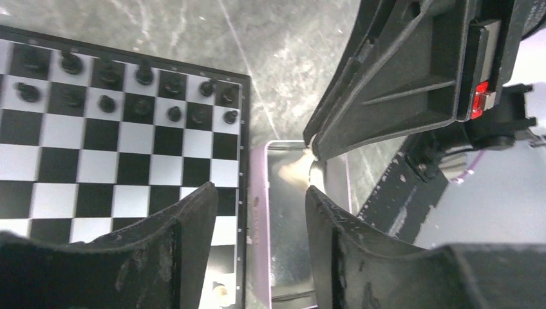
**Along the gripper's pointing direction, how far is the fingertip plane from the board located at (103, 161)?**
8.5 cm

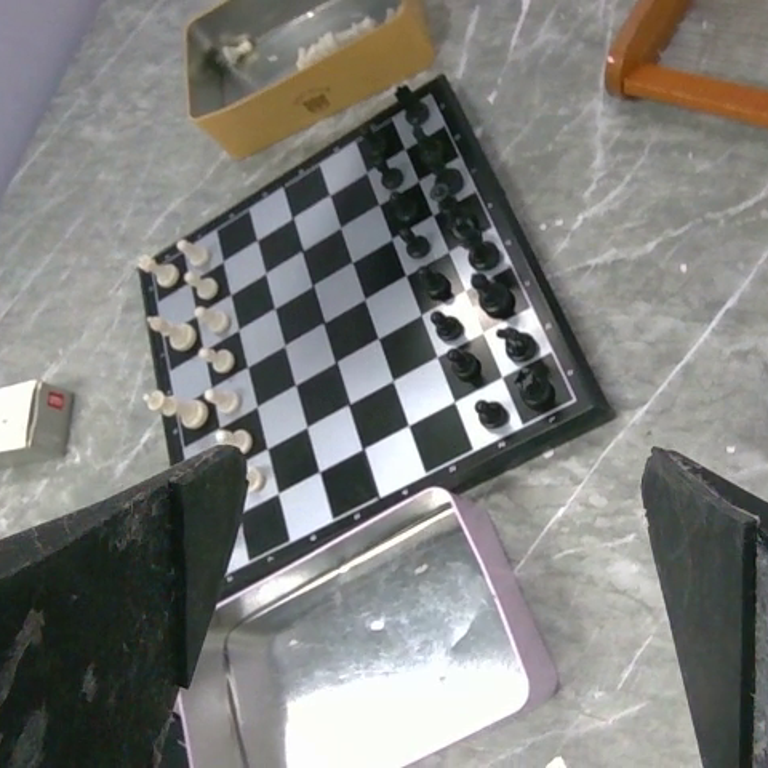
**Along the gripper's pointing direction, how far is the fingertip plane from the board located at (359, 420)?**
17.5 cm

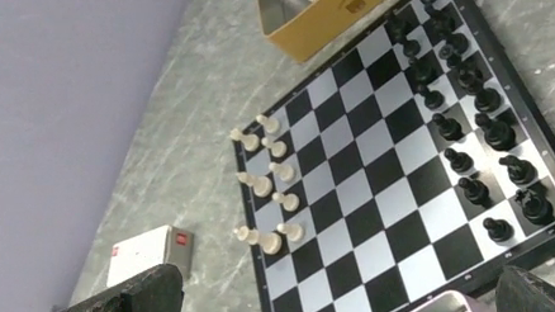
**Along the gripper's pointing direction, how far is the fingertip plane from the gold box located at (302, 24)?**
40.8 cm

